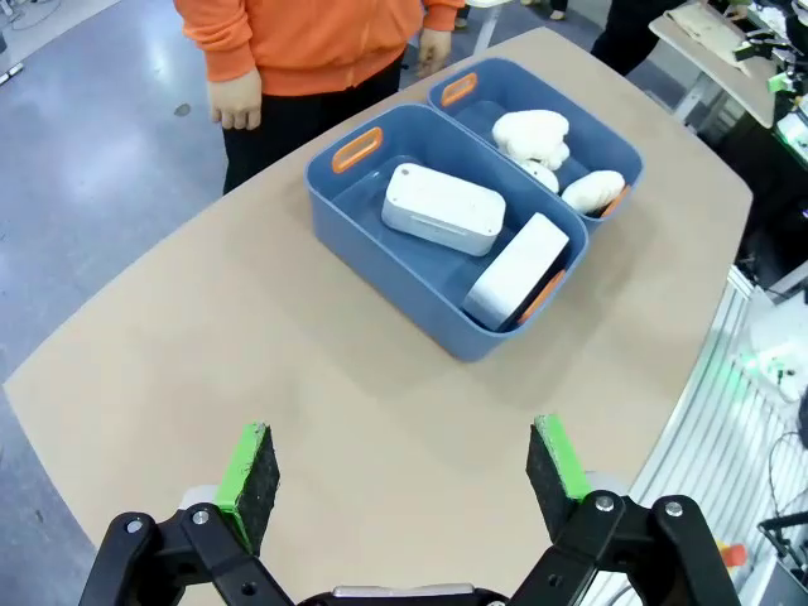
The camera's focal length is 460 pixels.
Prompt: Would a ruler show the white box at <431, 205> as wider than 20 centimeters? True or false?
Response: false

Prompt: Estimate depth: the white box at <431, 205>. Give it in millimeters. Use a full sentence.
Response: The estimated depth of the white box at <431, 205> from the camera is 501 millimeters.

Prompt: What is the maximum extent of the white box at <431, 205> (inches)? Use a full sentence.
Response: The estimate for the length of the white box at <431, 205> is 5.4 inches.

